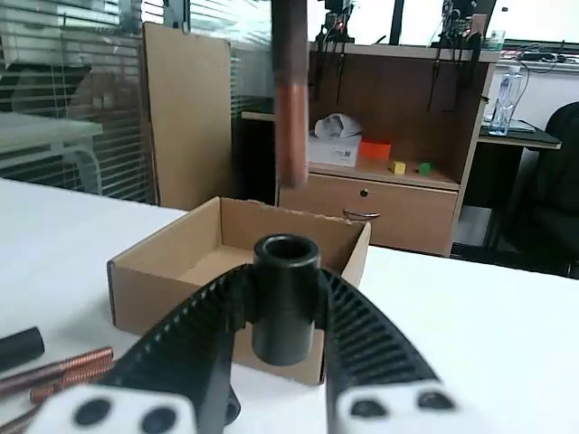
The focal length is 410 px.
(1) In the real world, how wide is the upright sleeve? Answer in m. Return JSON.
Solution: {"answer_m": 0.02}
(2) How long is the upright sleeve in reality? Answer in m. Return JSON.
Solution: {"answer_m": 0.04}
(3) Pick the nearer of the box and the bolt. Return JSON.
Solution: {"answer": "bolt"}
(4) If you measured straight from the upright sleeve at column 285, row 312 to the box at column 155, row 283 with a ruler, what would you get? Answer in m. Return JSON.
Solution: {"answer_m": 0.16}
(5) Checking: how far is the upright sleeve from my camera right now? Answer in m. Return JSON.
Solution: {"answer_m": 0.12}
